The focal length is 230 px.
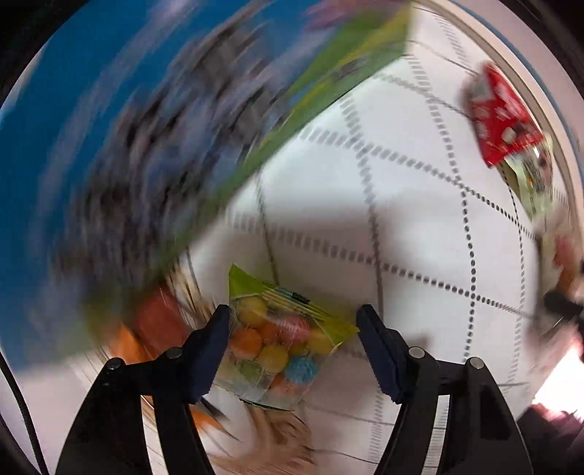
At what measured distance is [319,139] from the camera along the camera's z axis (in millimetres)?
103

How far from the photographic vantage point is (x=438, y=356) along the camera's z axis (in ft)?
0.296

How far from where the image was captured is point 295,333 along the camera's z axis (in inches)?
3.75

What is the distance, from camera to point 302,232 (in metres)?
0.106

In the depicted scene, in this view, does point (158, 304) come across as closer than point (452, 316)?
No

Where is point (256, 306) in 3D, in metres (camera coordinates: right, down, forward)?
(-0.017, 0.026, 0.098)

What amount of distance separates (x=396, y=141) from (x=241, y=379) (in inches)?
5.53

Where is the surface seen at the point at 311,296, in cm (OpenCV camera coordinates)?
(0.8, 2.4, 10.7)

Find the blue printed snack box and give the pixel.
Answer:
(109, 145)

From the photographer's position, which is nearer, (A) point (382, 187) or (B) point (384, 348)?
(B) point (384, 348)

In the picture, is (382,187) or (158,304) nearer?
(382,187)

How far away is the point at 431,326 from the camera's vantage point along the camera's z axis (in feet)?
0.301

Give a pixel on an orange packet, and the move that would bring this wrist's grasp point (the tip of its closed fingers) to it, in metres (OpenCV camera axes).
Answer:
(160, 322), offset (-0.088, 0.015, -0.006)

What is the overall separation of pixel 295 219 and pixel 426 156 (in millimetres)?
73

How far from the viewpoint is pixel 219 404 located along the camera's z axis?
0.122 meters

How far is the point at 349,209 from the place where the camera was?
101 mm

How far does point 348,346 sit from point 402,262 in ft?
0.162

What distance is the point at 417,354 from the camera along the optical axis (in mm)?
66
